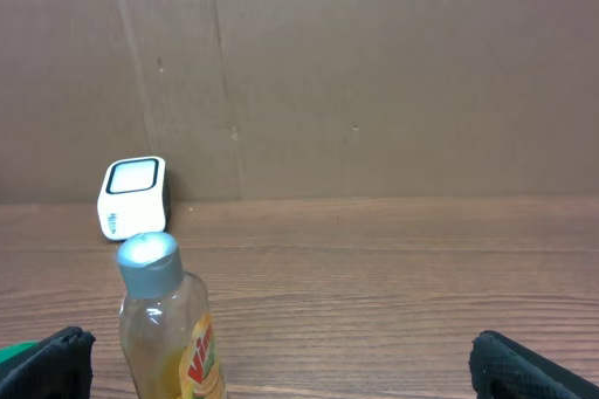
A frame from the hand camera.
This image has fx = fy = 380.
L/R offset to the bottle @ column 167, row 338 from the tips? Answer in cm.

About 6.6 centimetres left, I think.

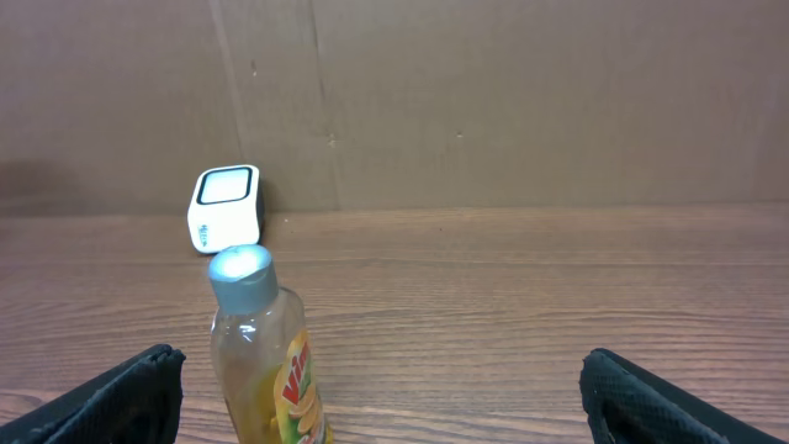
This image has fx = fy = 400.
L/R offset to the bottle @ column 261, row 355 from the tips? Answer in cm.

About 6.6 centimetres left, I think.

